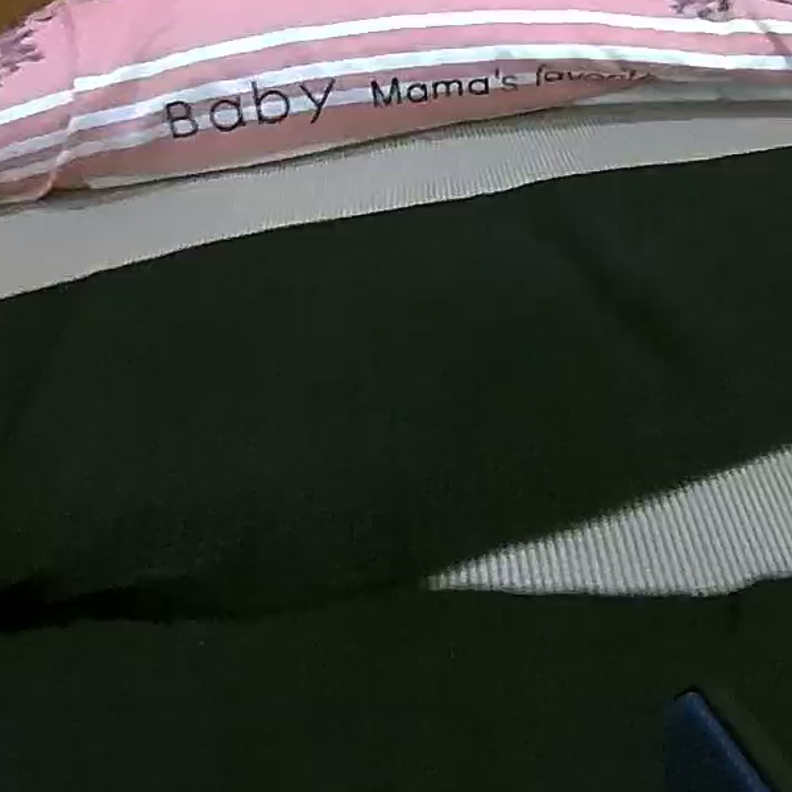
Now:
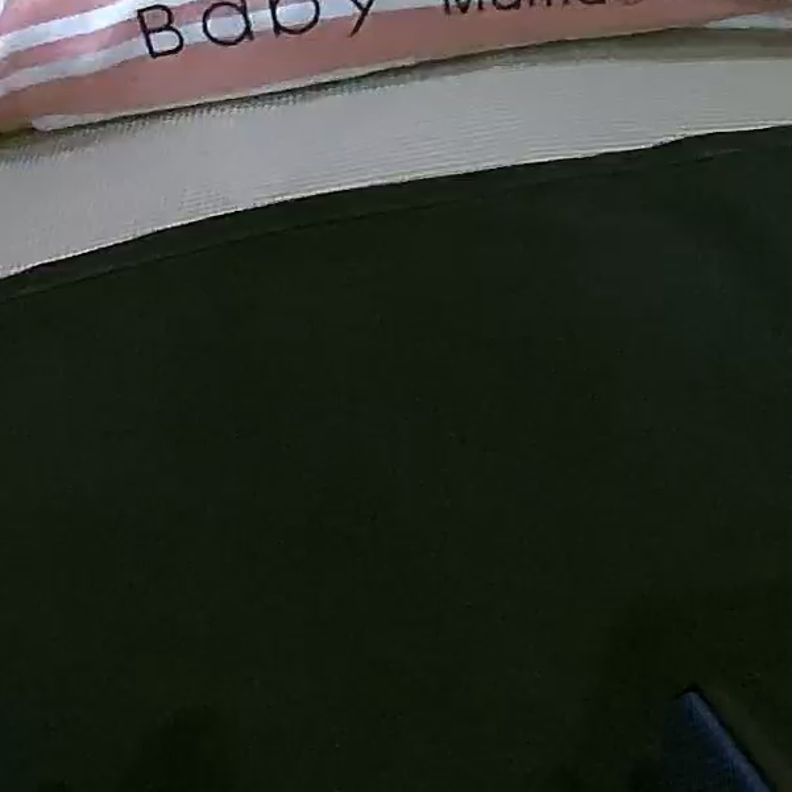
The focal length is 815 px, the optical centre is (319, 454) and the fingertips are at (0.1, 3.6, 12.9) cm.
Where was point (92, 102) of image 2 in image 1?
[132, 168]
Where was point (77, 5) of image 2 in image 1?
[125, 99]
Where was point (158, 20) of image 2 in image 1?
[179, 112]
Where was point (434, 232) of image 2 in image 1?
[350, 253]
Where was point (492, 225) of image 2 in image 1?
[395, 240]
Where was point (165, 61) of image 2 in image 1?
[184, 140]
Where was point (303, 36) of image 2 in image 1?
[278, 124]
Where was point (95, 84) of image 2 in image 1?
[134, 156]
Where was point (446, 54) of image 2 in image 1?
[383, 134]
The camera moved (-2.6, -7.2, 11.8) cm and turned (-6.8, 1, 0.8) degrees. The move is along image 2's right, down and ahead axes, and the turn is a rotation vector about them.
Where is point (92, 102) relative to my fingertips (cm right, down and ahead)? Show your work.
In image 1: (132, 168)
Lens distortion: too large to triangulate
Estimated depth ≈ 30.2 cm
Right of the camera ≈ -9.3 cm
Down from the camera ≈ -14.4 cm
Offset = (right, down, depth) − fingertips = (-9.3, -14.4, 30.2) − (0.1, 3.6, 12.9) = (-9.4, -18.0, 17.3) cm
Between the fingers? no
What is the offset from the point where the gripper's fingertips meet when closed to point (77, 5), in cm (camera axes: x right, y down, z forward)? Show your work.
In image 1: (125, 99)
Lens distortion: too large to triangulate
Estimated depth ≈ 26.8 cm
Right of the camera ≈ -9.3 cm
Down from the camera ≈ -17.2 cm
Offset = (right, down, depth) − fingertips = (-9.3, -17.2, 26.8) − (0.1, 3.6, 12.9) = (-9.4, -20.8, 13.9) cm
Between the fingers? no
